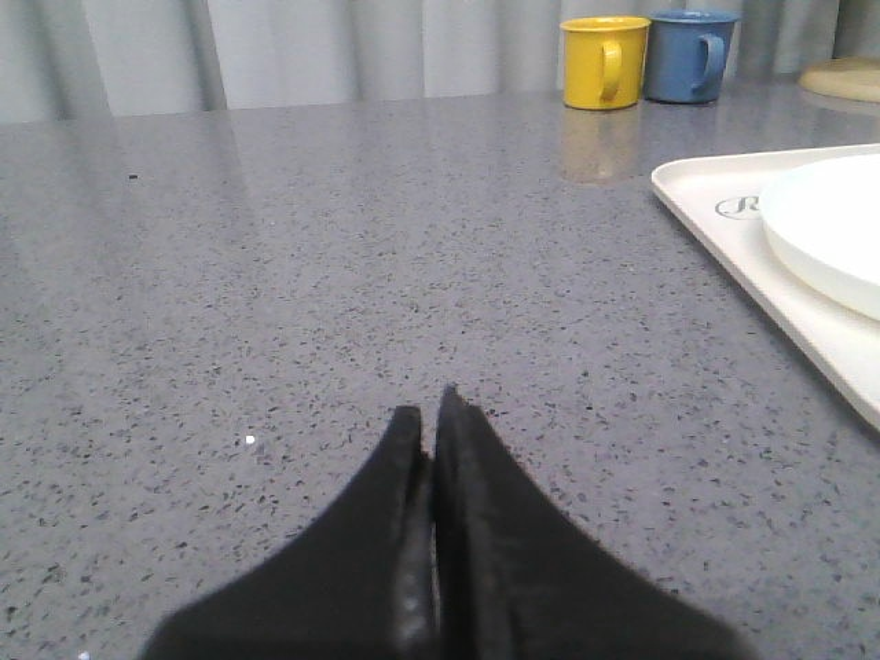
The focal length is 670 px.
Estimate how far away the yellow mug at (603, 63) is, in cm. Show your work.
Actual size ≈ 6.5 cm
Edge pixels: (565, 63), (642, 63)
Apparent size = 642 − 565 = 77 px
Distance from the camera = focal length × actual size ÷ apparent size = 670 × 6.5 ÷ 77 = 56.6 cm
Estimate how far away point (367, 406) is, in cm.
23.7
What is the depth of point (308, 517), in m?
0.200
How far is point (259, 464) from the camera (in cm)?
21.4
